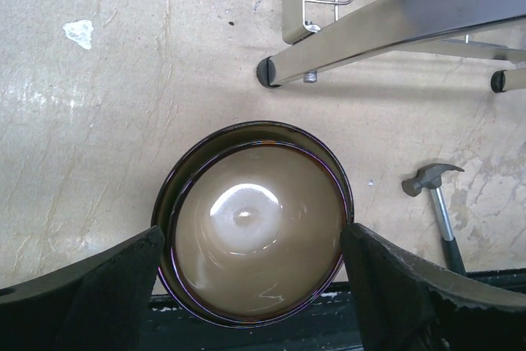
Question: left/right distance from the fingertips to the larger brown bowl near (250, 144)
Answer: 6 millimetres to the left

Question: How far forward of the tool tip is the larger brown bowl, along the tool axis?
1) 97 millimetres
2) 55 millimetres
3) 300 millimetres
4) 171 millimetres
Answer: 2

